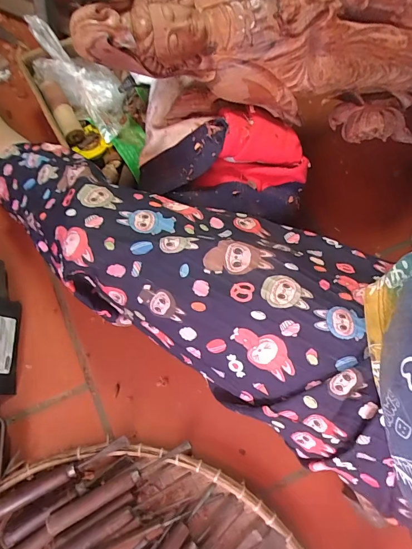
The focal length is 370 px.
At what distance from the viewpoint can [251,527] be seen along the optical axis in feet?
1.509

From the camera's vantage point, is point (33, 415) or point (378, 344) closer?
point (378, 344)

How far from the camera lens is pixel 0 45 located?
645 millimetres

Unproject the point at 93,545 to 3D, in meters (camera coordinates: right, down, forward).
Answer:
(-0.130, 0.315, 0.432)

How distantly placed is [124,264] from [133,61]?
19.2cm

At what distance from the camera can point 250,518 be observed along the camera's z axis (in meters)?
0.461

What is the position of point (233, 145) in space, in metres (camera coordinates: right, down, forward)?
(0.031, -0.149, 0.426)

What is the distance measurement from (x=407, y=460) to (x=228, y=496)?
0.879 ft

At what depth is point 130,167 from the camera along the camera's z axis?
539 millimetres

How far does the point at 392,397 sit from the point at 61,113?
52.6 cm

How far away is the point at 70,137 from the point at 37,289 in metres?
0.223

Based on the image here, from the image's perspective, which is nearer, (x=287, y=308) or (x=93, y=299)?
(x=287, y=308)

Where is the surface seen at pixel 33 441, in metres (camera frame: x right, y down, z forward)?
(-0.226, 0.219, 0.488)

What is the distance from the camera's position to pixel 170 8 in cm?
34.3

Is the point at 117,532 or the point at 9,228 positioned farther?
the point at 9,228

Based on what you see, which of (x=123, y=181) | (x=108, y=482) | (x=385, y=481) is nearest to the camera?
(x=385, y=481)

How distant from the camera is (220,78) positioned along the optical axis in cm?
40.0

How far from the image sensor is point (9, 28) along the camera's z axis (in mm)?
653

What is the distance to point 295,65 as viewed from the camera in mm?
385

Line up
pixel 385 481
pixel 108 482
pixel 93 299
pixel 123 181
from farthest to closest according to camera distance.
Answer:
pixel 123 181, pixel 108 482, pixel 93 299, pixel 385 481

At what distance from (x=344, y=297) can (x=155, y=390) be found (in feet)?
0.952

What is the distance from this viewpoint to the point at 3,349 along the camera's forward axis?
1.613ft

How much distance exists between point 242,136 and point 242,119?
0.022 m
